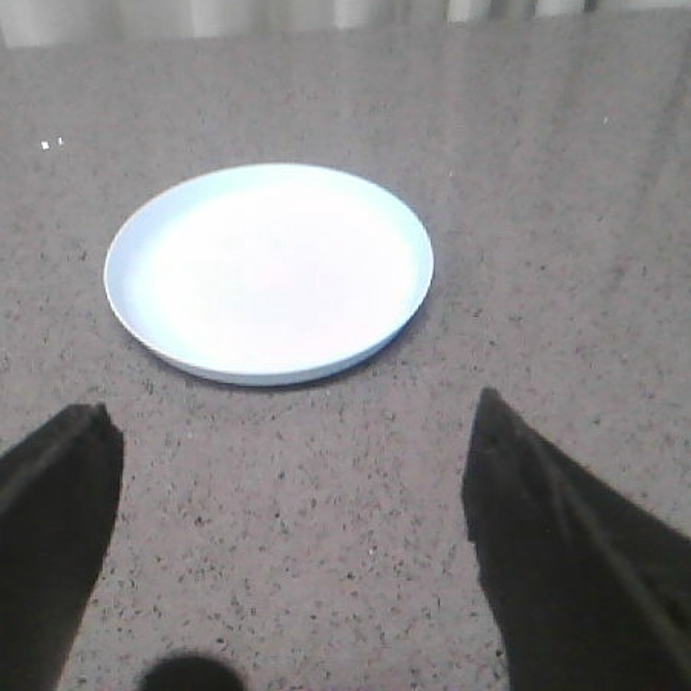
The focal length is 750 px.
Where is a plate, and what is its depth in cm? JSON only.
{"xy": [268, 270], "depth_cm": 44.4}
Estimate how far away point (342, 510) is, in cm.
32.4
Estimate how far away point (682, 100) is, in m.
0.573
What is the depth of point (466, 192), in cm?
49.6
